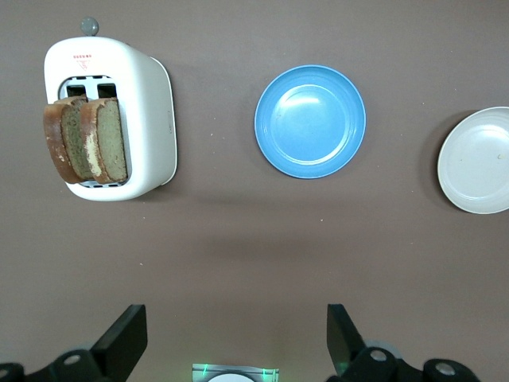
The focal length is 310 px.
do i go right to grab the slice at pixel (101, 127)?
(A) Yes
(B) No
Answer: (B)
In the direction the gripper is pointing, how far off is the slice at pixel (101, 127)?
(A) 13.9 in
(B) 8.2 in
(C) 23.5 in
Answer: (B)
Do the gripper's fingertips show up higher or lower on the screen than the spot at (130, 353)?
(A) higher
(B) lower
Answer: (A)
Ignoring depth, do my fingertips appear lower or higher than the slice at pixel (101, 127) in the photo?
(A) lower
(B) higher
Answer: (A)
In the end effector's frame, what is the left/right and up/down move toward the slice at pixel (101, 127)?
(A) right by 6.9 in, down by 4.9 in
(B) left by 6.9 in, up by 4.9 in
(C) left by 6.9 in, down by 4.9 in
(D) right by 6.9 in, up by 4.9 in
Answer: (B)
